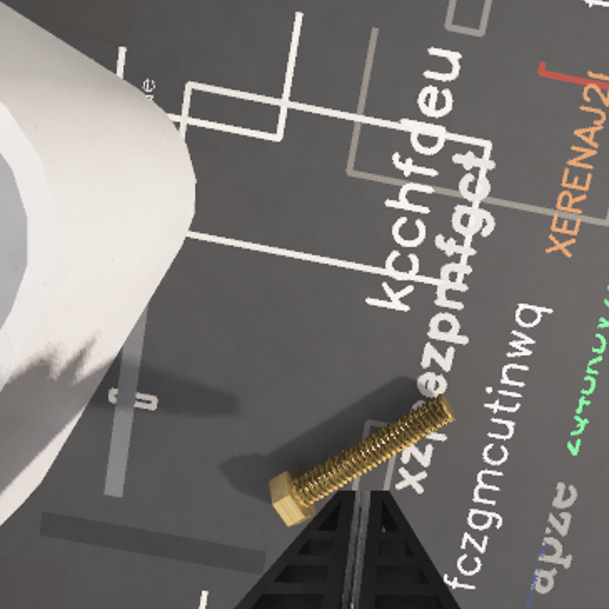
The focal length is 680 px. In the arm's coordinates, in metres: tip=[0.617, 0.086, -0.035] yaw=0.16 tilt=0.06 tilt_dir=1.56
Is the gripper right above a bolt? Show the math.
Bolt: pixel (354, 461)
Going straight down, the gripper lands at: (368, 456)
Gap right in the image ≈ -0.003 m
Gap up in the image ≈ -0.001 m
Image right, in the arm's axes = (cos(yaw), sin(yaw)) = (cos(0.16), sin(0.16)) = (0.987, 0.159)
Image up, in the arm's axes = (-sin(yaw), cos(yaw)) = (-0.159, 0.987)
Move = gap right × image right + gap up × image up = -0.003 × (0.987, 0.159) + (-0.001) × (-0.159, 0.987) = (-0.003, -0.001) m
Goal = tip + move = (0.617, 0.086) + (-0.003, -0.001) = (0.614, 0.085) m
Distance to move = √((-0.003)² + (-0.001)²) = 0.003 m
Lined up (within 0.02 m)? 0.003 < 0.02, so yes
